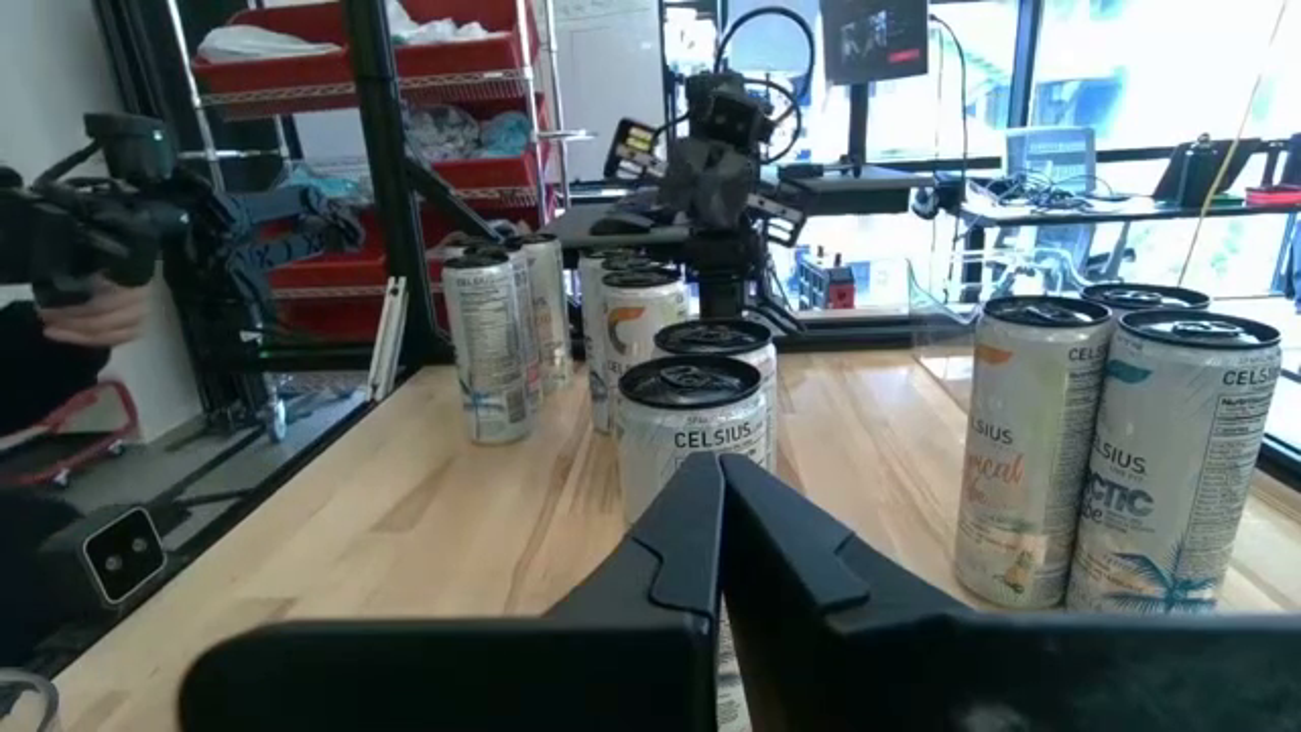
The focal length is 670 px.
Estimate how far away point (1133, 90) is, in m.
3.241
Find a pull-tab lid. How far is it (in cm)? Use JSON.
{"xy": [1041, 312], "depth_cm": 31.0}
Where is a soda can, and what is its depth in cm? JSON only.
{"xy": [476, 275], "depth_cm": 51.7}
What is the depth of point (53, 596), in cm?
36.1
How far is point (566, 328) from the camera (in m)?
0.677
